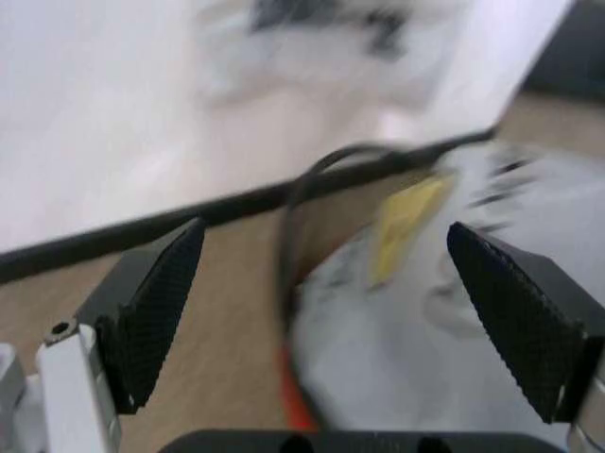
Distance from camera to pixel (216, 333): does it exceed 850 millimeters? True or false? False
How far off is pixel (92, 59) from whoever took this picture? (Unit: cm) 31.9
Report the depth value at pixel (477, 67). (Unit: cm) 55.7
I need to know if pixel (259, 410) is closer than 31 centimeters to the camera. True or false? False
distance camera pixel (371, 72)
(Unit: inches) 15.8
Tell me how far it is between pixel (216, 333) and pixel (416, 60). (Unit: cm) 40.6
